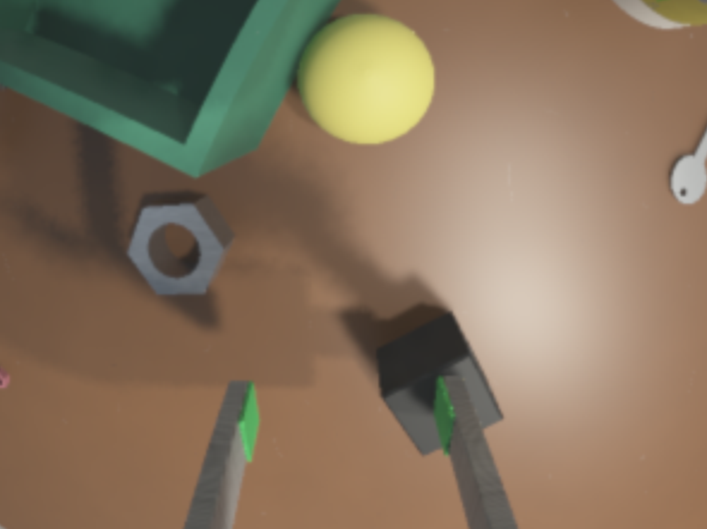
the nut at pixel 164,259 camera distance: 6.3 inches
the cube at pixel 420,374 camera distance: 5.8 inches
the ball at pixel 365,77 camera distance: 4.3 inches
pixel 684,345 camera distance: 7.2 inches
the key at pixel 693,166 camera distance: 5.9 inches
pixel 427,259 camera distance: 6.6 inches
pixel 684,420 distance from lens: 7.8 inches
